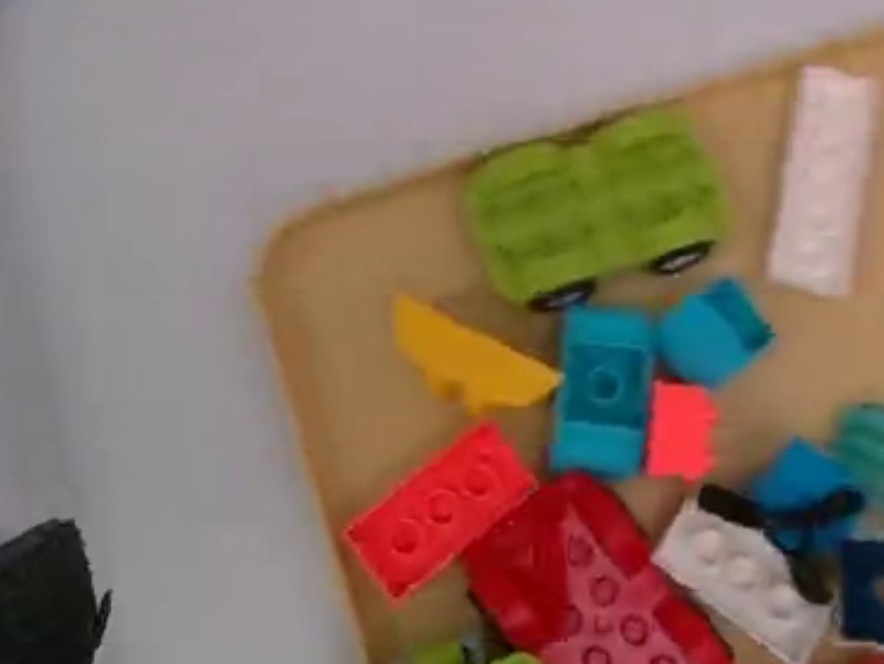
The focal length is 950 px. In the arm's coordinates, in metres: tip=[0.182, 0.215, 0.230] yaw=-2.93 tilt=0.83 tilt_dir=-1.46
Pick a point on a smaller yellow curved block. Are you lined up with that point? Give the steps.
Smaller yellow curved block: at (477, 373)
Spot straight below the gripper: (477, 580)
Offset right in the picture ≈ -0.002 m
Offset up in the picture ≈ 0.068 m
Picture right, in the arm's axes = (cos(yaw), sin(yaw)) = (cos(-2.93), sin(-2.93)) = (-0.978, -0.210)
Picture up, in the arm's axes = (-sin(yaw), cos(yaw)) = (0.210, -0.978)
Move = offset right · picture right + offset up · picture up = -0.002 · (-0.978, -0.210) + 0.068 · (0.210, -0.978) = (0.016, -0.066) m
Target = tip + move = (0.182, 0.215) + (0.016, -0.066) = (0.198, 0.149) m
Length of the move = √(0.016² + (-0.066)²) = 0.068 m
Lined up (within 0.02 m)? 0.068 ≥ 0.02, so no
